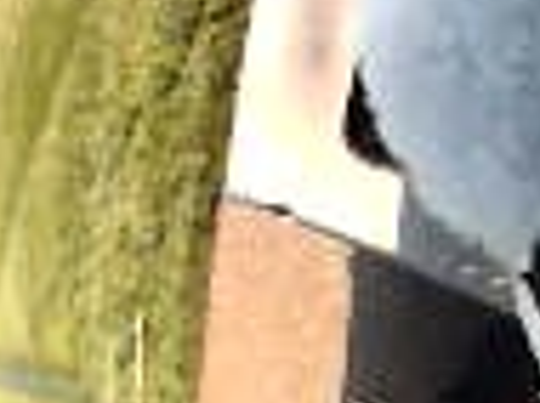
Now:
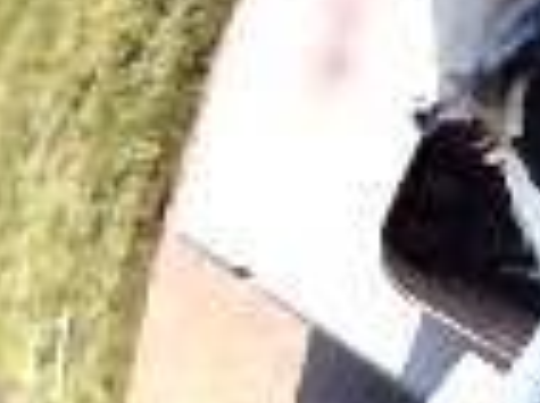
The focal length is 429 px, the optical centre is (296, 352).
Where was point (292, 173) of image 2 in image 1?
[302, 129]
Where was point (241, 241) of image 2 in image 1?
[275, 191]
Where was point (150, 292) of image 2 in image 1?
[212, 282]
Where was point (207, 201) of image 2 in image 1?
[247, 164]
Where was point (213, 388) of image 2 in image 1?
[275, 357]
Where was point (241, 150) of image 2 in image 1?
[265, 122]
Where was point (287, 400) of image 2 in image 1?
[339, 353]
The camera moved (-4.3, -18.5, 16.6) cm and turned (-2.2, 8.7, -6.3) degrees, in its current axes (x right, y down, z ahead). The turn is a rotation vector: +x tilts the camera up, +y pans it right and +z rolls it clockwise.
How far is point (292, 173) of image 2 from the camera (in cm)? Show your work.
Same point in image 1: (302, 129)
Lens distortion: too large to triangulate
Estimated depth ≈ 46.9 cm
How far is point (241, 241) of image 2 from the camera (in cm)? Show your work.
Same point in image 1: (275, 191)
Lens distortion: too large to triangulate
Estimated depth ≈ 53.4 cm
